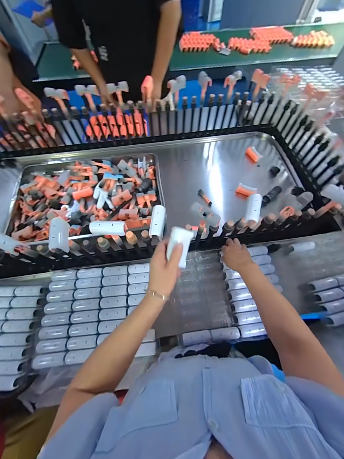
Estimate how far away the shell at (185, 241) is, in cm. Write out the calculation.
Edges: (191, 230), (181, 269)
Real size ≈ 8.2 cm
Size in pixels = √((191 − 181)² + (269 − 230)²) = 40 px
Focal length ≈ 180 px
Distance from the camera = focal length × real size ÷ size in pixels = 180 × 8.2 ÷ 40 = 36.9 cm
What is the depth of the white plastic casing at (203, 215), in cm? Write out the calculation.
Edges: (191, 205), (219, 224)
Real size ≈ 8.0 cm
Size in pixels = √((219 − 191)² + (224 − 205)²) = 34 px
Distance from the camera = focal length × real size ÷ size in pixels = 180 × 8.0 ÷ 34 = 42.4 cm
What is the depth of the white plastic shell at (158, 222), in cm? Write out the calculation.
Edges: (160, 204), (155, 236)
Real size ≈ 7.4 cm
Size in pixels = √((160 − 155)² + (236 − 204)²) = 32 px
Distance from the camera = focal length × real size ÷ size in pixels = 180 × 7.4 ÷ 32 = 41.6 cm
